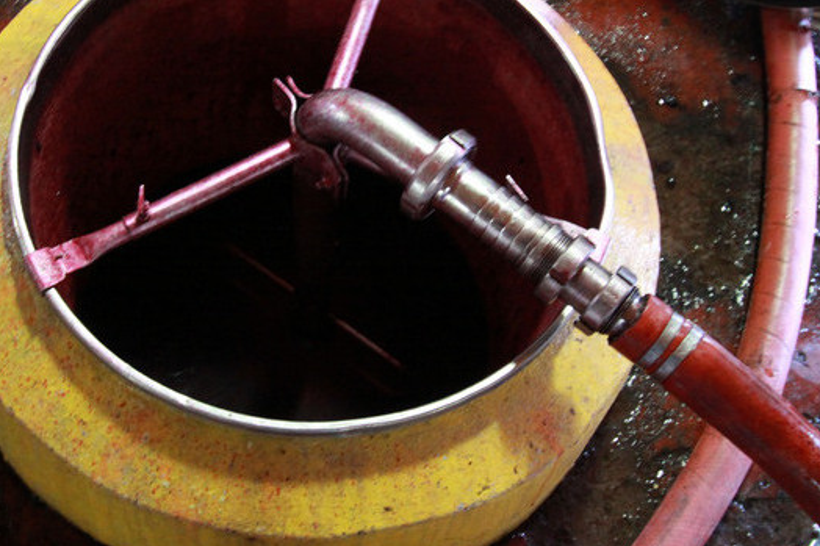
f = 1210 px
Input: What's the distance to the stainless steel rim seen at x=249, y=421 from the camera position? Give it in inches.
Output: 35.5 in
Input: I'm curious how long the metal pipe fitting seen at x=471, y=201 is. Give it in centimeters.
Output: 29.7 cm
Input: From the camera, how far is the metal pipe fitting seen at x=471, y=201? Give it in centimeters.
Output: 92.7 cm
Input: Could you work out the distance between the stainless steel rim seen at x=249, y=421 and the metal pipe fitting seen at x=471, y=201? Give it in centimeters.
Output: 23.7 cm
